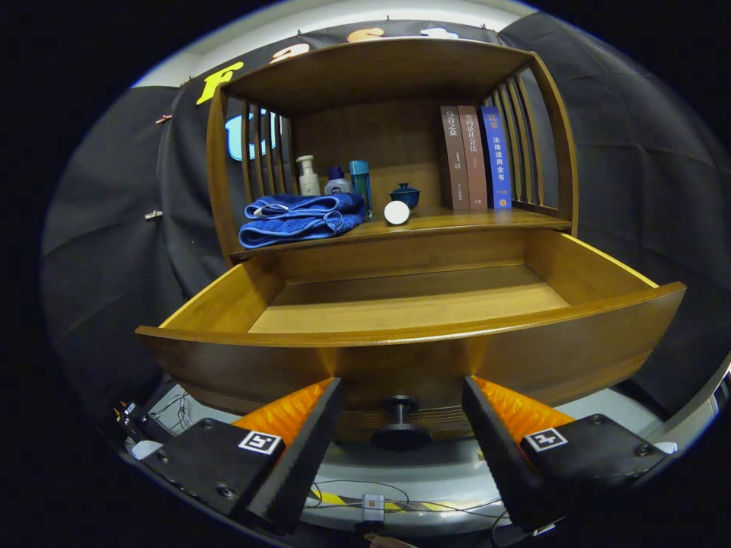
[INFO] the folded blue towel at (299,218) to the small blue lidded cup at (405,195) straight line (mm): 251
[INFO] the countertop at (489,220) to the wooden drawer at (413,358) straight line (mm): 280
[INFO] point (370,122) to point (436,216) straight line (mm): 393
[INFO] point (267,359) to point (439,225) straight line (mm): 269
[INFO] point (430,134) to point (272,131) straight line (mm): 402
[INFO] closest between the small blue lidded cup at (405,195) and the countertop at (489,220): countertop
